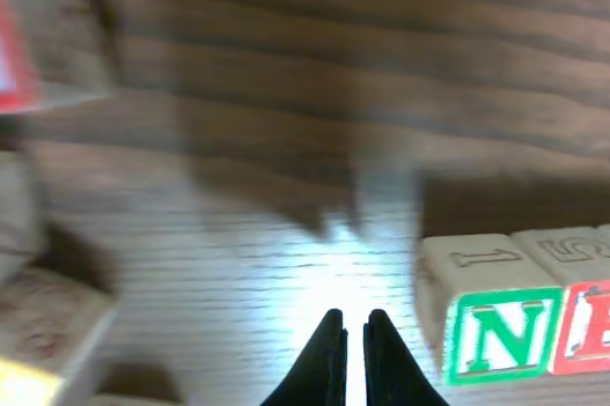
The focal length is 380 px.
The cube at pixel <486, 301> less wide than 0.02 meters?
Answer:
No.
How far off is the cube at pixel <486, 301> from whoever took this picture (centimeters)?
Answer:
Roughly 9.2 centimeters.
